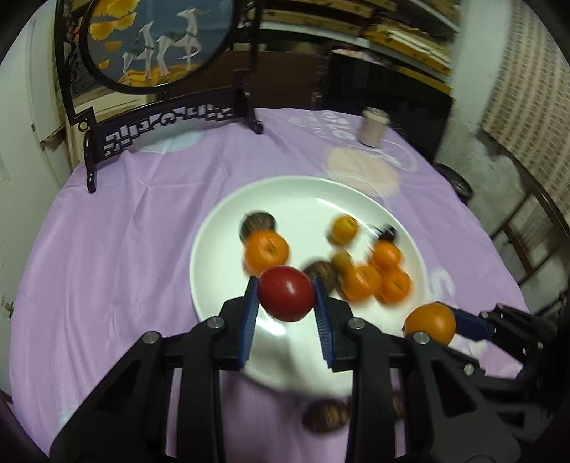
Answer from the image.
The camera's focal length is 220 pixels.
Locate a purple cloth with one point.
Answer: (125, 232)
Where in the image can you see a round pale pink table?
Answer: This photo doesn't show any round pale pink table.
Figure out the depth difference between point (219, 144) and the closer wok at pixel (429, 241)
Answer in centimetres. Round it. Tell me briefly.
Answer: I don't see the wok anywhere in the frame.
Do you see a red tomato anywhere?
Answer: Yes.
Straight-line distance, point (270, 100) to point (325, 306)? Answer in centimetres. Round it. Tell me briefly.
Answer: About 114 centimetres apart.
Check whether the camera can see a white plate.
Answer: Yes.
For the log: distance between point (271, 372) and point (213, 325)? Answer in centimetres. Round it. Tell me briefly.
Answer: About 10 centimetres apart.
